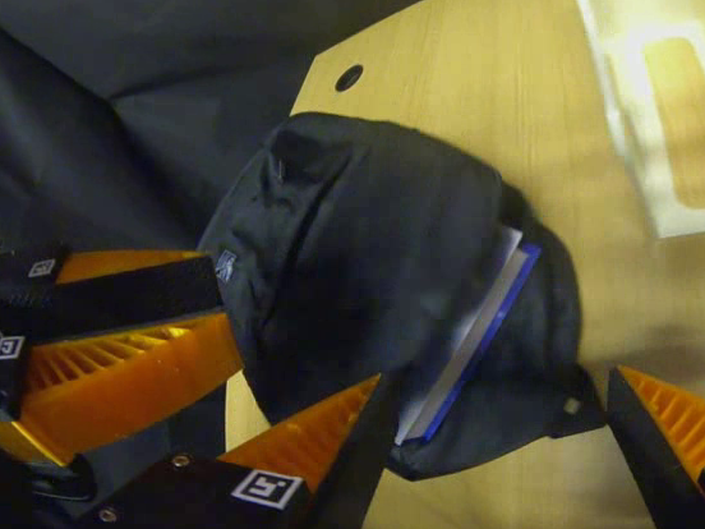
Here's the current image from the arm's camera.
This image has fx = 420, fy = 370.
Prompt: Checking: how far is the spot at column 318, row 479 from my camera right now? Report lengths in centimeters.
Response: I'd say 9.3 centimeters.

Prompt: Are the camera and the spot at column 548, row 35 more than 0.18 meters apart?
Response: Yes.

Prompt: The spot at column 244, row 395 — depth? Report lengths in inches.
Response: Somewhere near 20.2 inches.

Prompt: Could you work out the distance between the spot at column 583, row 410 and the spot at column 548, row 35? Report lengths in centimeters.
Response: 38.5 centimeters

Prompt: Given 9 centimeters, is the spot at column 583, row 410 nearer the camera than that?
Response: No.

